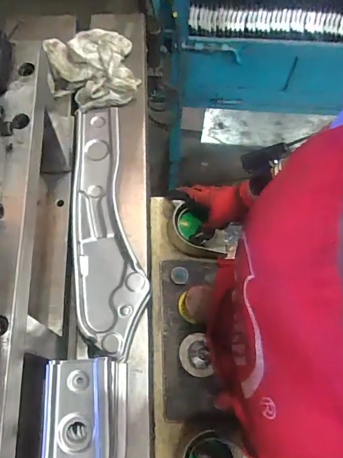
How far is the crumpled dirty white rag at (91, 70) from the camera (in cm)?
72.6
